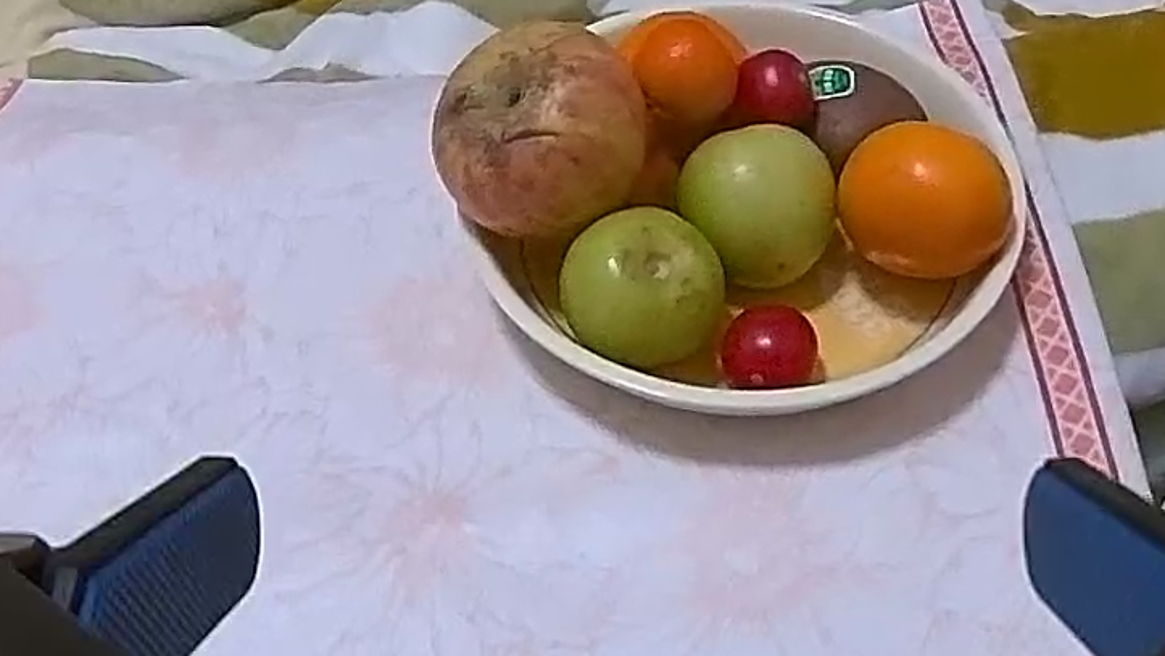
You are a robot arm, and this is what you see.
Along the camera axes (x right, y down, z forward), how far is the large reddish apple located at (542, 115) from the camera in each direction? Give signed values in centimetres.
(-2.7, -2.2, 37.1)

